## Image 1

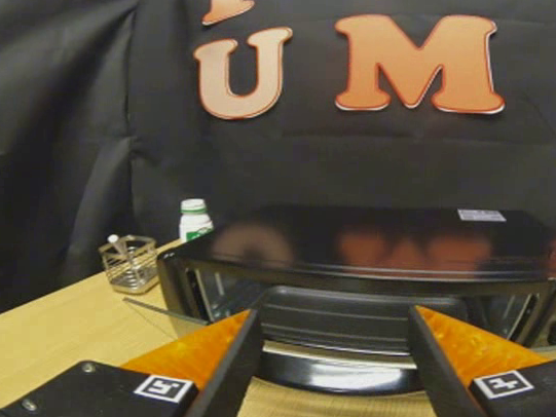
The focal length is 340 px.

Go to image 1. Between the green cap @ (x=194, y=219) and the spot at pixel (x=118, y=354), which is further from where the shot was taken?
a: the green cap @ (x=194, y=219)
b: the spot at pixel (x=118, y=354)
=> a
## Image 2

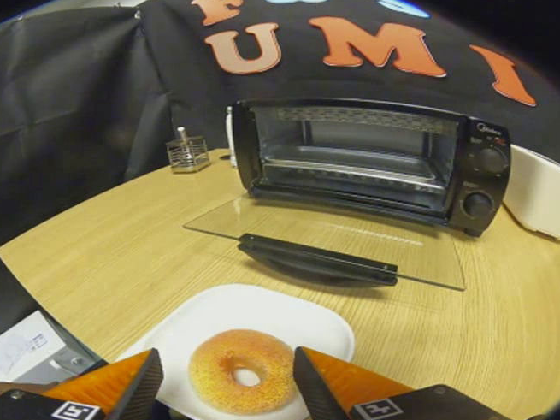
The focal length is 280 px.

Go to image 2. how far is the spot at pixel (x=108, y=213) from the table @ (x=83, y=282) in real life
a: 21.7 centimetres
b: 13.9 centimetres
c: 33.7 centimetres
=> a
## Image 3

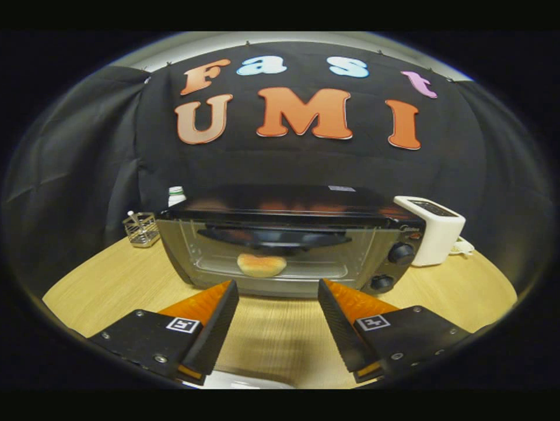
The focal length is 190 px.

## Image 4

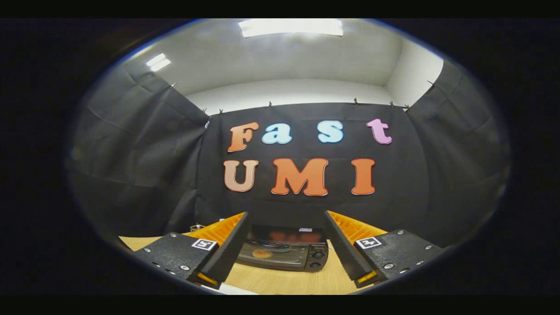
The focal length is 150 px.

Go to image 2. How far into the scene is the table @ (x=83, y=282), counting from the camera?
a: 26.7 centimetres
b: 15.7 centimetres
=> a
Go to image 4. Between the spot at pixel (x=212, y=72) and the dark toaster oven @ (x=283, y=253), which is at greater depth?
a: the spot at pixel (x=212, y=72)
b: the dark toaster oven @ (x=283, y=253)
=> a
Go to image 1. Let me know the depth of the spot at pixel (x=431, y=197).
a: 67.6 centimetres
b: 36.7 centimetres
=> a
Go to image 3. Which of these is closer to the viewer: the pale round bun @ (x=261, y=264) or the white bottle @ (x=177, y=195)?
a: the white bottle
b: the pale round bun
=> b
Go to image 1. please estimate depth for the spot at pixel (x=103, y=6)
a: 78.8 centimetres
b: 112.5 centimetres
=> a
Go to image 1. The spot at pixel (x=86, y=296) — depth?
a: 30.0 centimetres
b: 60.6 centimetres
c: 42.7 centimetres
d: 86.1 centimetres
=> b
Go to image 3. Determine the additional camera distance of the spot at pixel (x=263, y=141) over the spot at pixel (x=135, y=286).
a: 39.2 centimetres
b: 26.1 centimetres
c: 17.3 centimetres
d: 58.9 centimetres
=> a
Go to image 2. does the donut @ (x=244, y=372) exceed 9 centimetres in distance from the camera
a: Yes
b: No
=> a
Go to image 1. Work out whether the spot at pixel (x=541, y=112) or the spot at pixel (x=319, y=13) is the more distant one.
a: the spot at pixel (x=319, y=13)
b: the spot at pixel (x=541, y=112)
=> a
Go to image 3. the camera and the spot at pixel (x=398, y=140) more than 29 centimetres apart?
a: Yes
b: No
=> a
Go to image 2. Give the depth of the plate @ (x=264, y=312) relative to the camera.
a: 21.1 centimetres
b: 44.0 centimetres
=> a
